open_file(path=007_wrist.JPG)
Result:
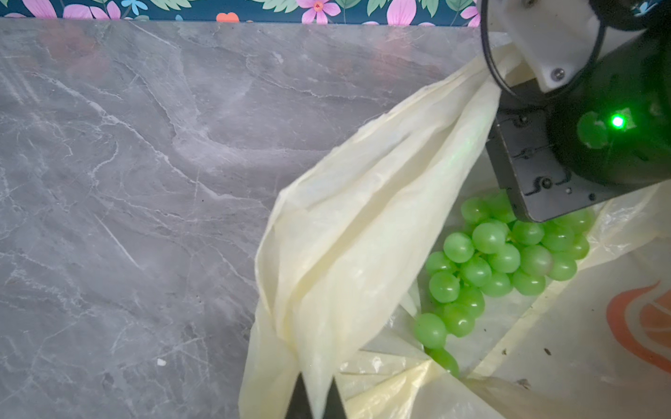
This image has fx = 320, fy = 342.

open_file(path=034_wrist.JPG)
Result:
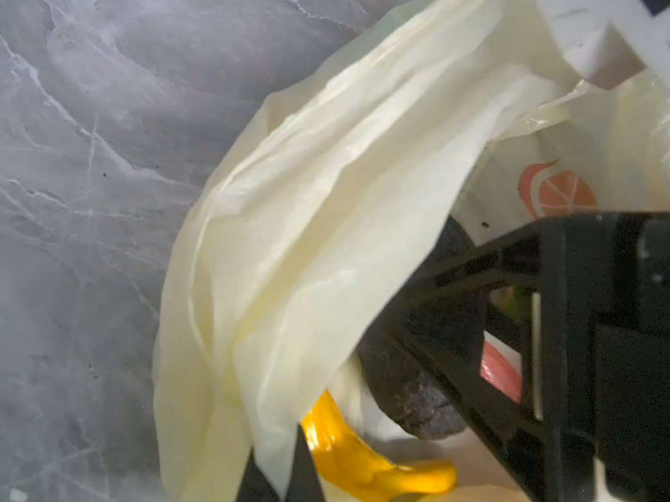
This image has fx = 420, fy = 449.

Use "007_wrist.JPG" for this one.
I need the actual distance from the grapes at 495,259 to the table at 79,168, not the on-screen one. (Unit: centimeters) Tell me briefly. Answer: Roughly 33.4 centimeters in a straight line.
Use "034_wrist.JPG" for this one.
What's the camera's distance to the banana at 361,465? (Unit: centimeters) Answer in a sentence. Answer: The depth is 17.4 centimeters.
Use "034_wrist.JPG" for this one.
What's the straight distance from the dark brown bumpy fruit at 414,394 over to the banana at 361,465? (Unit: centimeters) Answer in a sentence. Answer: I'd say 3.4 centimeters.
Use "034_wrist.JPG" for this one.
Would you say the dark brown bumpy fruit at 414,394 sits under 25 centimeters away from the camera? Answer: Yes.
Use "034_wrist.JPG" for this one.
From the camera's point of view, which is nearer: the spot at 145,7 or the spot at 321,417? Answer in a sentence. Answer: The spot at 321,417 is nearer the lens.
